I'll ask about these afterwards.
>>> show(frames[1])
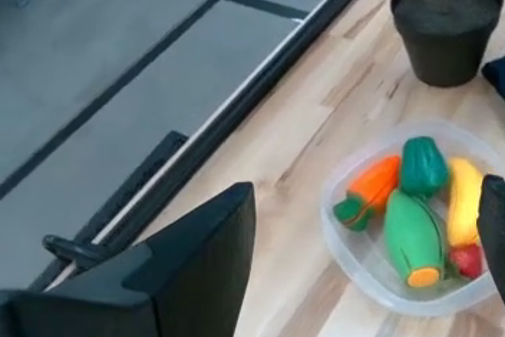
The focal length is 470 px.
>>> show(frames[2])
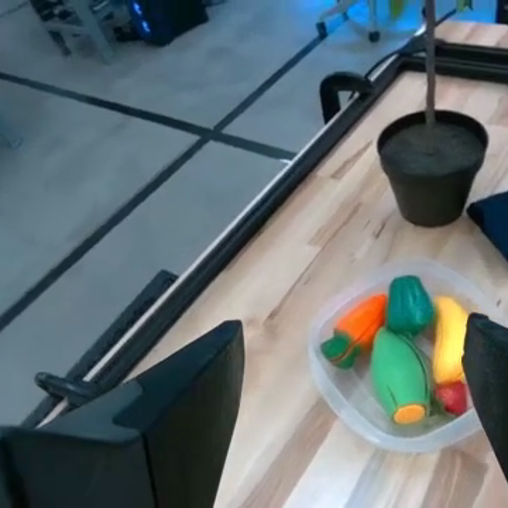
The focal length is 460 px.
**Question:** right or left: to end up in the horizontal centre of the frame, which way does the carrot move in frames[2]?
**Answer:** left

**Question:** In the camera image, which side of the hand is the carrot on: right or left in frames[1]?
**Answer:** right

